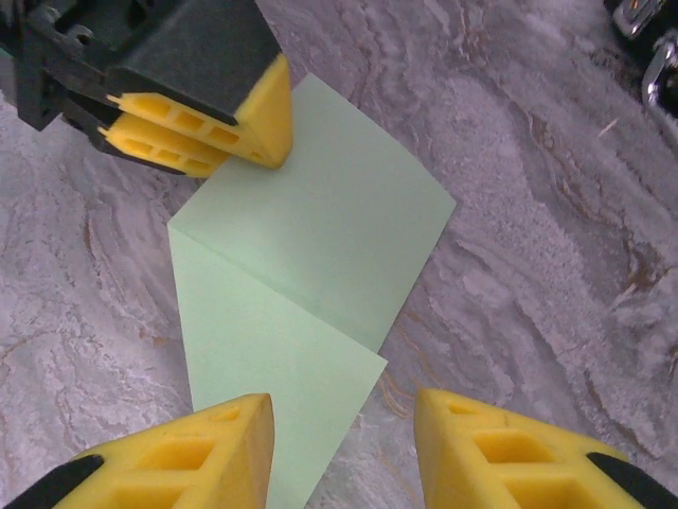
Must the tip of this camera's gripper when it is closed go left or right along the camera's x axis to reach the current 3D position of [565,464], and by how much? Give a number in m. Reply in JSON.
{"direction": "right", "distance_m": 0.032}

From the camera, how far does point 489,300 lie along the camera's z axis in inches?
7.61

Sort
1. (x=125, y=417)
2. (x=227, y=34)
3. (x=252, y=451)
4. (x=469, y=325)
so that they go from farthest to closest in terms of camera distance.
(x=469, y=325)
(x=125, y=417)
(x=227, y=34)
(x=252, y=451)

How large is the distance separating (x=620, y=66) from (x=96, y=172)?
0.344 meters

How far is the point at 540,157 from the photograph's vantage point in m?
0.240

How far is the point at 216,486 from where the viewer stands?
0.058 m

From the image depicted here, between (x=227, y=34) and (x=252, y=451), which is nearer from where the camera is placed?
(x=252, y=451)

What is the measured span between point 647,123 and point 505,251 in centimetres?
15.2

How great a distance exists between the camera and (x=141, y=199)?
20.3 centimetres

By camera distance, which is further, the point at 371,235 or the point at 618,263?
the point at 618,263

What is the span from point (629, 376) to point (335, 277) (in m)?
0.138

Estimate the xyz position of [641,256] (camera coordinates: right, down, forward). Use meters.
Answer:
(0.157, 0.001, 0.213)

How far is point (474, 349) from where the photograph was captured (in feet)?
0.595

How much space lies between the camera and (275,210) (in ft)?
0.575

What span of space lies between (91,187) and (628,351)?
0.267m

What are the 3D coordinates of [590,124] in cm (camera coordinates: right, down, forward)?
(15.7, -8.2, 25.8)

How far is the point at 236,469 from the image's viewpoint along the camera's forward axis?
0.065 metres

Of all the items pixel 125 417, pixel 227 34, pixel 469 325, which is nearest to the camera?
pixel 227 34

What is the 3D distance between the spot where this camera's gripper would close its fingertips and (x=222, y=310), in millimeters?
86

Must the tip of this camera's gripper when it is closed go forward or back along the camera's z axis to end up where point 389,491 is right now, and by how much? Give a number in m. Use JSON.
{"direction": "forward", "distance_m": 0.059}

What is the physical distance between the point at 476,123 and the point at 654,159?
110mm

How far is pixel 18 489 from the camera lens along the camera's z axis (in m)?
0.143

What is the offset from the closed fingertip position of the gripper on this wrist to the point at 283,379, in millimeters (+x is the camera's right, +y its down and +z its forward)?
(-24, 14, 71)

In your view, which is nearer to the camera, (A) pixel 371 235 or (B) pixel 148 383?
(B) pixel 148 383

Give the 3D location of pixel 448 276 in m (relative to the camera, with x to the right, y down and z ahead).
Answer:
(0.052, 0.010, 0.198)

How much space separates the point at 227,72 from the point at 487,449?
127 millimetres

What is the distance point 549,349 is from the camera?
184mm
